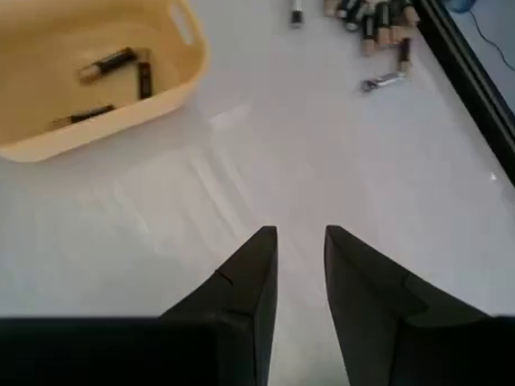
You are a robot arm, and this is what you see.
Given the gripper's current pointing direction, how far ahead of the fingertips is the yellow oblong plastic tray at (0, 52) in cm? Roughly is fine. Tell me briefly.
Still 17 cm.
Can you confirm the yellow oblong plastic tray lies to the right of the end effector? Yes or no?
No.
What vertical jog, in the end effector's frame, puts the fingertips in line with the yellow oblong plastic tray in cm? Roughly is fine. Answer in a sentence.
It's 5 cm up.
